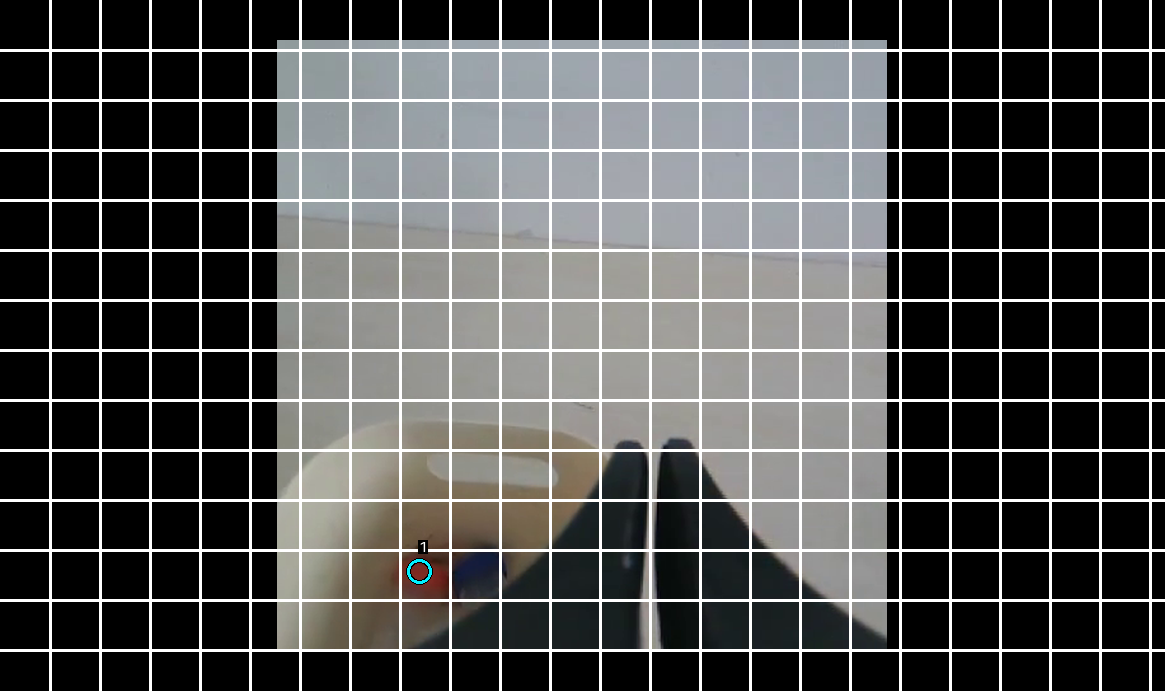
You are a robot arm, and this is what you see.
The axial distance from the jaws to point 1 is 22 centimetres.
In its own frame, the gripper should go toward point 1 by 15 centimetres to the left and 22 centimetres down.
